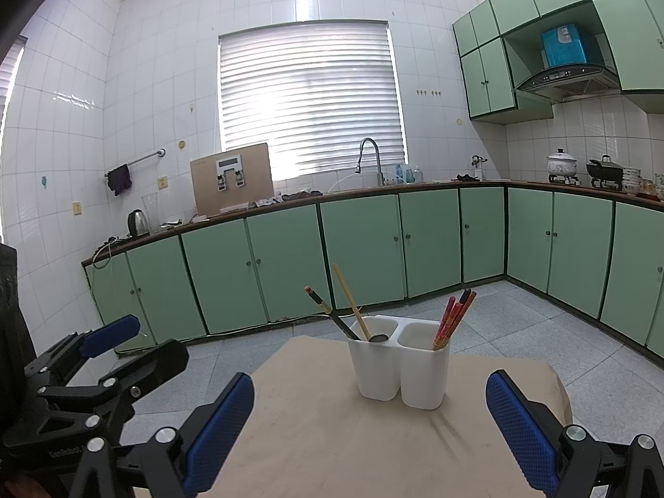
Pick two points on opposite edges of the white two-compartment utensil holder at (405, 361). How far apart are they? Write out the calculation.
Actual size ≈ 14.3 cm
Edges: (351, 356), (447, 367)
Size in the image = √((447 − 351)² + (367 − 356)²) = 97 px
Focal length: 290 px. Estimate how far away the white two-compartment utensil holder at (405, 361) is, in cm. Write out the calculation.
Depth = focal length × actual size / size in the image = 290 × 14.3 / 97 = 42.8 cm
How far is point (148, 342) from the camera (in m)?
1.580
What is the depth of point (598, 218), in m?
1.169
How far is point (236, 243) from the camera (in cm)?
156.5
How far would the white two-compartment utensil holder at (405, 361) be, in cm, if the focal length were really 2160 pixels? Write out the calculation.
Depth = focal length × actual size / size in the image = 2160 × 14.3 / 97 = 318.4 cm
